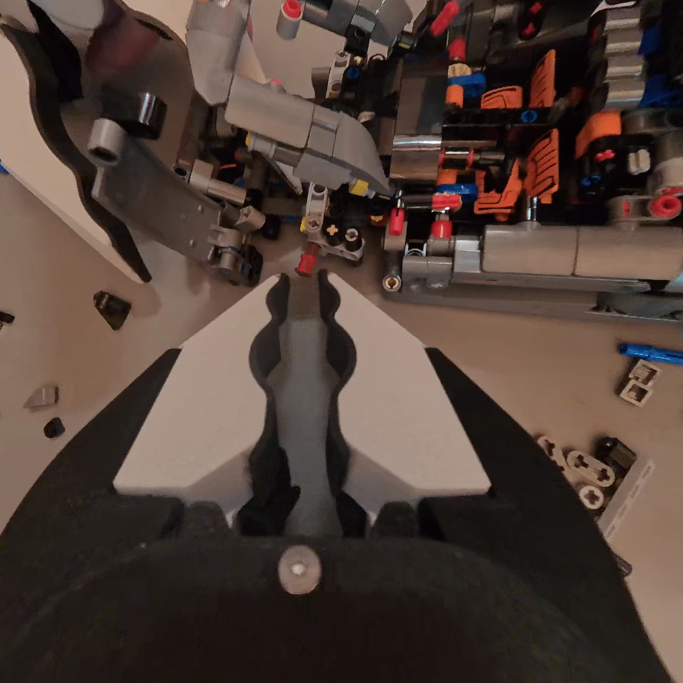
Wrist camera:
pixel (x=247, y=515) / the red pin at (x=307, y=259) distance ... 10.7 centimeters.
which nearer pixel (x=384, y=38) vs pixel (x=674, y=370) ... Pixel (x=384, y=38).
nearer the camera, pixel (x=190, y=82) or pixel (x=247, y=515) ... Pixel (x=247, y=515).
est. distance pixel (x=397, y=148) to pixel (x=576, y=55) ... 6.8 centimeters.
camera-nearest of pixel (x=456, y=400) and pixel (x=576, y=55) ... Pixel (x=456, y=400).
